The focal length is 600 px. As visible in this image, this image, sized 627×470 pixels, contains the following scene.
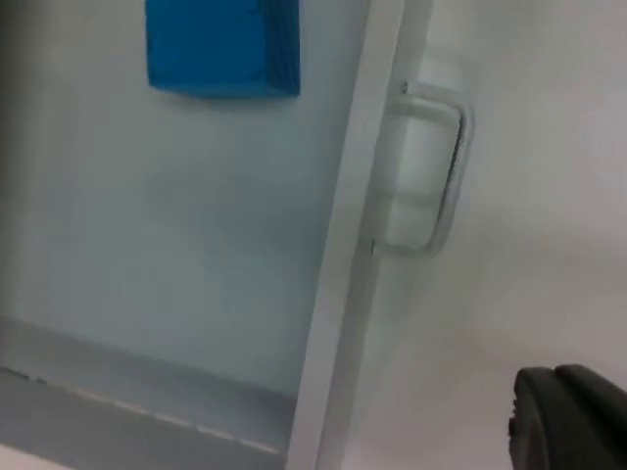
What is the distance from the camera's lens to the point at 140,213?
1.083 feet

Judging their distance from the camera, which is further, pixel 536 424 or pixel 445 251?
pixel 445 251

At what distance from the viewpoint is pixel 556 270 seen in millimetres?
253

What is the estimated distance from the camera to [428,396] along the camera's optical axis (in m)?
0.279

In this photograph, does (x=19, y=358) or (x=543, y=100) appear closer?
(x=543, y=100)

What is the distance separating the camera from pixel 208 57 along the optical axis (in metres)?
0.244

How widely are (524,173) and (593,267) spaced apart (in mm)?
47

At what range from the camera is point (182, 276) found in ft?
1.062

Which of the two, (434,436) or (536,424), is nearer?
(536,424)

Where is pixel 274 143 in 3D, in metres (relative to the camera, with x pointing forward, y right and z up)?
(0.298, -0.021, 0.051)

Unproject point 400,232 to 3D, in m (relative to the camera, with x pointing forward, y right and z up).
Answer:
(0.278, 0.038, 0.006)

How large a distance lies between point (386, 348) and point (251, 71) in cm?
14.1

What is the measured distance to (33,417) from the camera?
12.16 inches

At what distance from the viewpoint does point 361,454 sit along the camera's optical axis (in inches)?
11.48

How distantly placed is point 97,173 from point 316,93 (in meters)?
0.133

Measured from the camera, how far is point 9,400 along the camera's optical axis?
0.321 metres

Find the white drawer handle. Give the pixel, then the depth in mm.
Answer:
[456,174], 263 mm

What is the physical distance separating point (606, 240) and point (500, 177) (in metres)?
0.049

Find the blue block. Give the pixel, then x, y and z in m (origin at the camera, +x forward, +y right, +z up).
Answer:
[223, 47], at (0.242, -0.037, 0.079)
